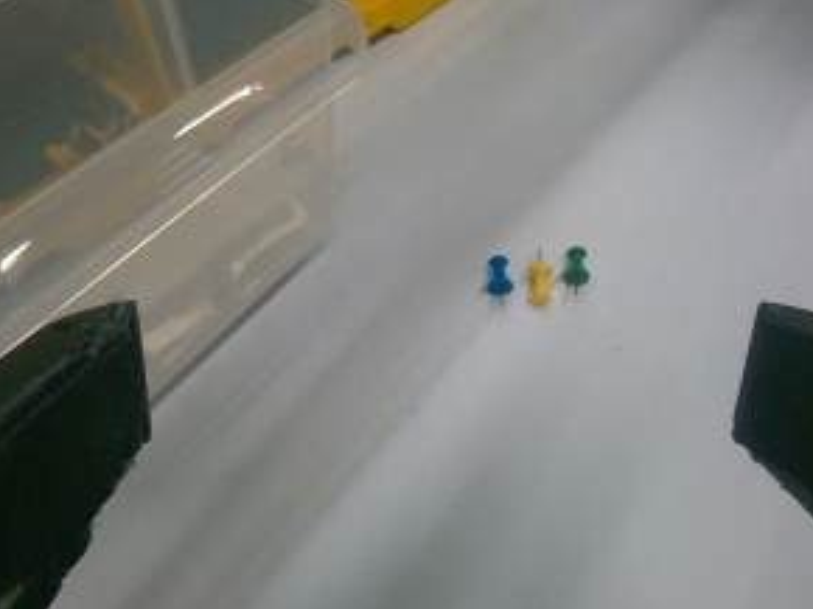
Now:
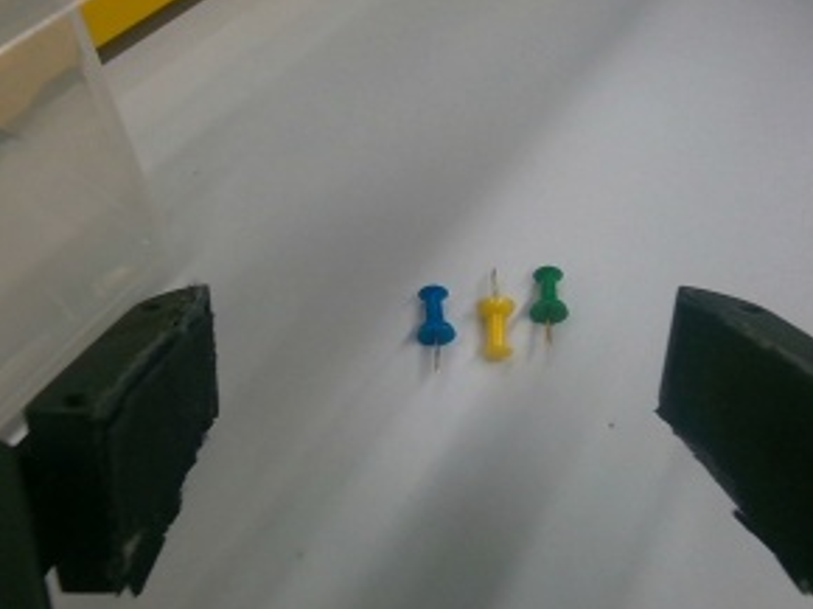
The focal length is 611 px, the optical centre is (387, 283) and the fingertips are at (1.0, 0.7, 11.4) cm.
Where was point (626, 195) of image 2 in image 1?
[638, 201]
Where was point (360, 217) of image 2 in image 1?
[449, 209]
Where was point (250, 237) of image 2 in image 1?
[378, 218]
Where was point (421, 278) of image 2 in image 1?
[491, 250]
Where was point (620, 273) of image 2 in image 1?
[630, 254]
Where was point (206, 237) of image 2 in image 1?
[349, 217]
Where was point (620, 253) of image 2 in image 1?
[631, 241]
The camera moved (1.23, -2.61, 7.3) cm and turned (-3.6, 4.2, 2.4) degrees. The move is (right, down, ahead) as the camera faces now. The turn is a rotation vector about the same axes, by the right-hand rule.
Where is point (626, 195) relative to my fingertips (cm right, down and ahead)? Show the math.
Same point in image 1: (638, 201)
Lens distortion: small
Without the rotation = (638, 201) rotated by (3.6, -4.2, -2.4) degrees = (585, 155)
Shift in x = 585 - 626 = -41 px
Pixels from centre = 585 - 387 = 198 px
Depth = (focal length * move right - pixels from centre * move ahead) / shift = (611 * 1.23 - 198 * 7.3) / (-41) = (751.53 - 1445.4) / (-41) = -693.87 / (-41) = 16.9 cm
Right of the camera = (x - centre x) * depth / focal length = (626 - 387) * 16.9 / 611 = 6.6 cm
Down from the camera = (y - centre y) * depth / focal length = (195 - 283) * 16.9 / 611 = -2.4 cm
From the fingertips = (right, down, depth) - fingertips = (6.6, -2.4, 16.9) - (1.0, 0.7, 11.4) = (5.6, -3.1, 5.5) cm
Between the fingers? no
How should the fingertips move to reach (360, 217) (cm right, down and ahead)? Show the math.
Same point in image 1: (449, 209)
Lens distortion: small
Without the rotation = (449, 209) rotated by (3.6, -4.2, -2.4) degrees = (400, 169)
Shift in y = 169 - 217 = -48 px
Pixels from centre = 169 - 283 = -114 px
Depth = (focal length * move down - pixels from centre * move ahead) / shift = (611 * (-2.61) - (-114) * 7.3) / (-48) = (-1594.71 - (-832.2)) / (-48) = -762.51 / (-48) = 15.9 cm
Right of the camera = (x - centre x) * depth / focal length = (360 - 387) * 15.9 / 611 = -0.7 cm
Down from the camera = (y - centre y) * depth / focal length = (217 - 283) * 15.9 / 611 = -1.7 cm
From the fingertips = (right, down, depth) - fingertips = (-0.7, -1.7, 15.9) - (1.0, 0.7, 11.4) = (-1.7, -2.4, 4.5) cm
Between the fingers? no
